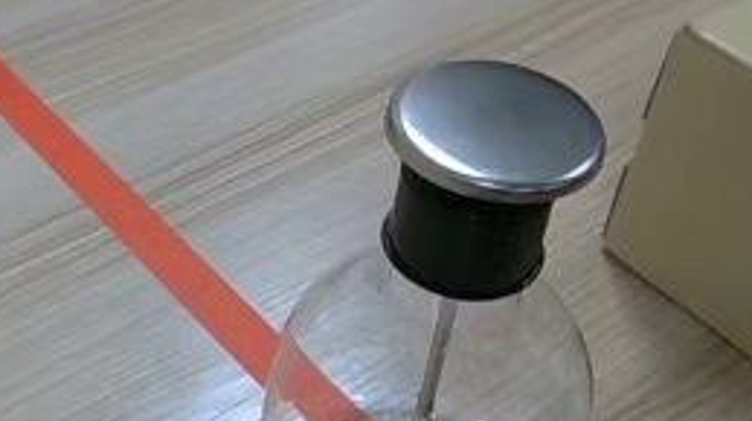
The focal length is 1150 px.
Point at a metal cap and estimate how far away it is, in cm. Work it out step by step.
Pixel: (495, 132)
Edges: (387, 132), (602, 132)
Apparent size = 602 - 387 = 215 px
True size ≈ 4.8 cm
Distance from the camera = focal length * true size / apparent size = 1150 * 4.8 / 215 = 25.7 cm
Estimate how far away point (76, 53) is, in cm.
52.2
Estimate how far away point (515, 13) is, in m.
0.557
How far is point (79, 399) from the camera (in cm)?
39.0
